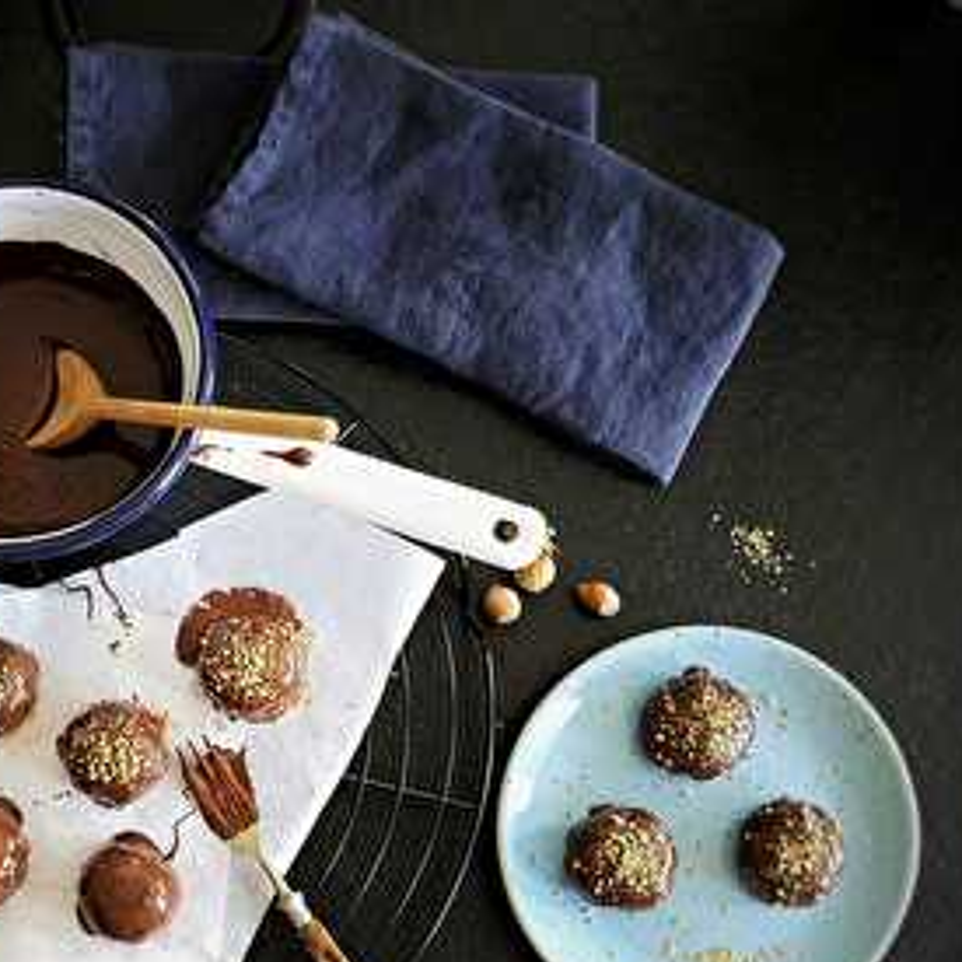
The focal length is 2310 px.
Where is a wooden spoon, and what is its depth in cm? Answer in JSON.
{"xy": [106, 407], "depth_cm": 94.3}
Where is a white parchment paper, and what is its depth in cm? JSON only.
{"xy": [96, 662], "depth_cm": 99.2}
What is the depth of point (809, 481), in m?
1.030
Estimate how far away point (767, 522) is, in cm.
102.7
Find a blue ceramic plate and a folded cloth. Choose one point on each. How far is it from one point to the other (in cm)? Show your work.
Blue ceramic plate: at (708, 904), depth ≈ 99.6 cm
Folded cloth: at (494, 243), depth ≈ 101.1 cm
Gap in the image plane ≈ 30.1 cm
Depth gap = 101.1 - 99.6 = 1.5 cm
Straight-line distance = sqrt(gap in the image plane^2 + depth gap^2) = sqrt(30.1^2 + 1.5^2) = 30.1 cm
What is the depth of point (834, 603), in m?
1.028
